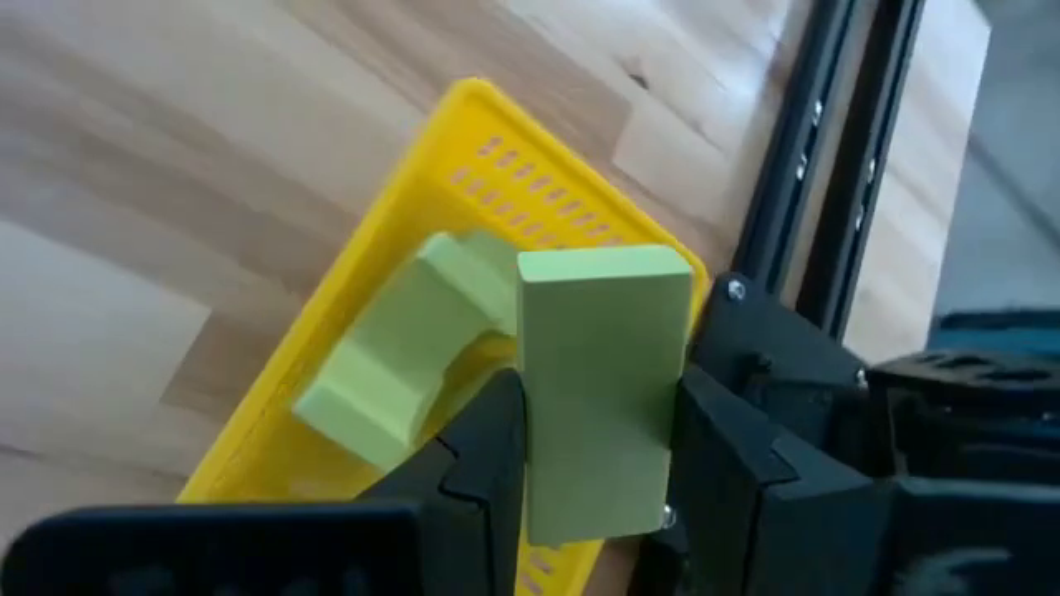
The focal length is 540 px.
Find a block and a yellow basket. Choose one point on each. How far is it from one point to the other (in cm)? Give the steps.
Block: pixel (605, 297), depth ≈ 9.0 cm
Yellow basket: pixel (487, 176), depth ≈ 18.8 cm
Difference in the image plane ≈ 5.2 cm
Depth difference = 18.8 - 9.0 = 9.8 cm
Total distance = sqrt(difference in the image plane^2 + depth difference^2) = sqrt(5.2^2 + 9.8^2) = 11.1 cm
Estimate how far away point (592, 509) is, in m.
0.105
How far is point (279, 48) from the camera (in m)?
0.190
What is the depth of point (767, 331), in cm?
26.4
